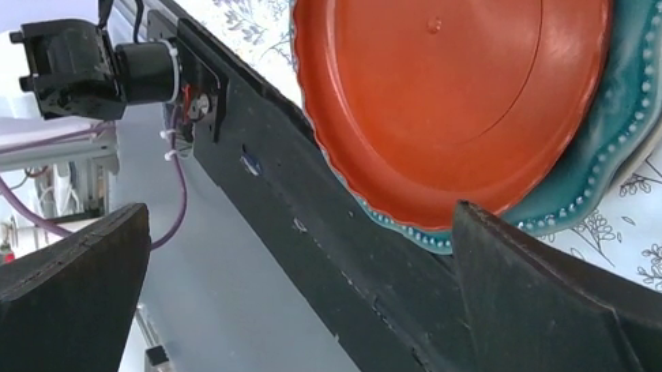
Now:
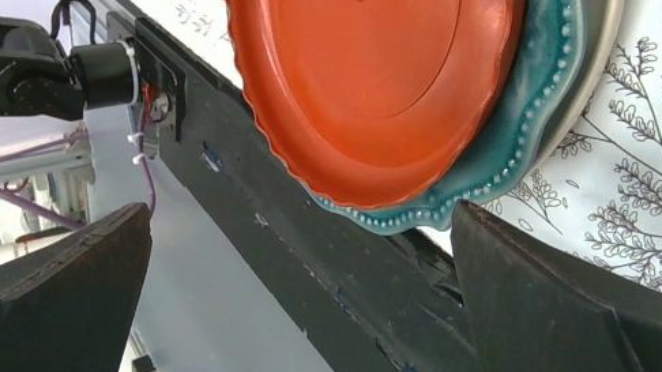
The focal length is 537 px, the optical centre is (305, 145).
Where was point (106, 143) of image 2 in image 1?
[134, 135]
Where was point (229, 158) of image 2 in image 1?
[269, 163]
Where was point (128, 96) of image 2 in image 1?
[167, 94]
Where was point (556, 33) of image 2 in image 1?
[636, 87]
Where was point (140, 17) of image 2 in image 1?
[184, 18]
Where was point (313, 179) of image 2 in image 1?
[372, 196]
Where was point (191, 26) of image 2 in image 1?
[240, 33]
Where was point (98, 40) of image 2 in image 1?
[140, 38]
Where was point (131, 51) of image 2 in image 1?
[174, 51]
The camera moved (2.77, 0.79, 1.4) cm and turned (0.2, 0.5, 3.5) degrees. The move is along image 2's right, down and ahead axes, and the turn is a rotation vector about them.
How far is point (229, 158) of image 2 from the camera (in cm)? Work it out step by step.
Same point in image 1: (269, 163)
Lens distortion: small
With the camera's turn undone = (269, 163) rotated by (-0.2, -0.5, -3.5) degrees = (266, 167)
Disparity in x = 266 - 229 = 37 px
Pixels from centre = 266 - 305 = -39 px
Depth = (focal length * move right - pixels from centre * move ahead) / disparity = (537 * 2.77 - (-39) * 1.4) / 37 = (1487.49 - (-54.6)) / 37 = 1542.09 / 37 = 41.7 cm
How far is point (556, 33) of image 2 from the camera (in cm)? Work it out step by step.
Same point in image 1: (636, 87)
Lens distortion: small
With the camera's turn undone = (636, 87) rotated by (-0.2, -0.5, -3.5) degrees = (625, 69)
Disparity in x = 625 - 556 = 69 px
Pixels from centre = 625 - 305 = 320 px
Depth = (focal length * move right - pixels from centre * move ahead) / disparity = (537 * 2.77 - 320 * 1.4) / 69 = (1487.49 - 448) / 69 = 1039.49 / 69 = 15.1 cm
